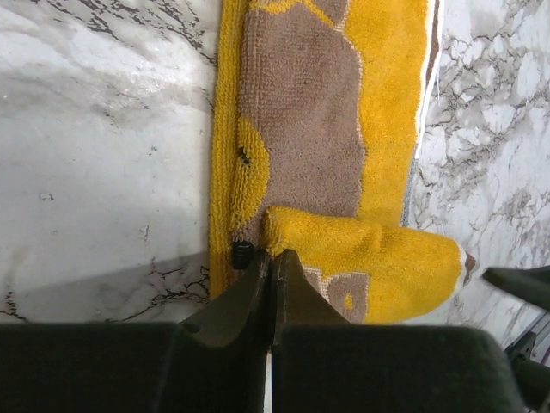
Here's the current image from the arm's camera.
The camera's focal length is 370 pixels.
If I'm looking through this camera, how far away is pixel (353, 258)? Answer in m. 0.16 metres
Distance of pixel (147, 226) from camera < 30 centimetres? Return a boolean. true
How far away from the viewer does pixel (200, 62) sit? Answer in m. 0.13 metres
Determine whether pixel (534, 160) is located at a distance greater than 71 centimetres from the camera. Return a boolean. false
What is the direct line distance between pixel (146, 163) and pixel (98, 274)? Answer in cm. 4 centimetres
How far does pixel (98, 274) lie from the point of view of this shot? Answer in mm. 121 millimetres
